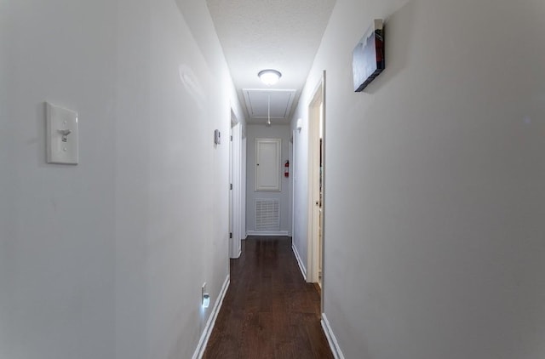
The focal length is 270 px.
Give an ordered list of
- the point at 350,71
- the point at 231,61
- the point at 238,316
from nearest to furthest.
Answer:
1. the point at 350,71
2. the point at 238,316
3. the point at 231,61

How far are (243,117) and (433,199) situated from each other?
4.14 m

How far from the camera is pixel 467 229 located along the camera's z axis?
664 mm

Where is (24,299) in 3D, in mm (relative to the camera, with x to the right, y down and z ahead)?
(-470, 228, 506)

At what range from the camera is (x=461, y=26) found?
0.68m

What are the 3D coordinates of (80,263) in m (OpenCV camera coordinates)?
(-0.47, 0.21, 0.66)

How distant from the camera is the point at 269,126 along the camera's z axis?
221 inches

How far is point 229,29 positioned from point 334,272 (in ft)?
6.91

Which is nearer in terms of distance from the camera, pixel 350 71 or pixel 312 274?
pixel 350 71

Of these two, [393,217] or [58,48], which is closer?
[58,48]

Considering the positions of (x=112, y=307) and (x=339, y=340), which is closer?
(x=112, y=307)

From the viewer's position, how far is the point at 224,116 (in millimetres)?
2787

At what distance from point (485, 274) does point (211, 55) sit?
7.06ft

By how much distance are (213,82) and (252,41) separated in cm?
58

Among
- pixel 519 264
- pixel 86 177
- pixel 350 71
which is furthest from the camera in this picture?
pixel 350 71

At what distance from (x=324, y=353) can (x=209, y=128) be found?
73.1 inches

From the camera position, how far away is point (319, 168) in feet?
10.3

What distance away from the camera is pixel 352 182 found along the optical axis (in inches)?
61.5

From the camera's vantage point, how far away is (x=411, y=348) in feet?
2.97

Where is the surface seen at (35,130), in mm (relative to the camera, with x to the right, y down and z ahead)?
(-466, -96, 524)

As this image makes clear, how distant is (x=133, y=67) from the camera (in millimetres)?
905

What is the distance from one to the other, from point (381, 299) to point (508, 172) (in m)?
0.79

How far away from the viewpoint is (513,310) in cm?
55
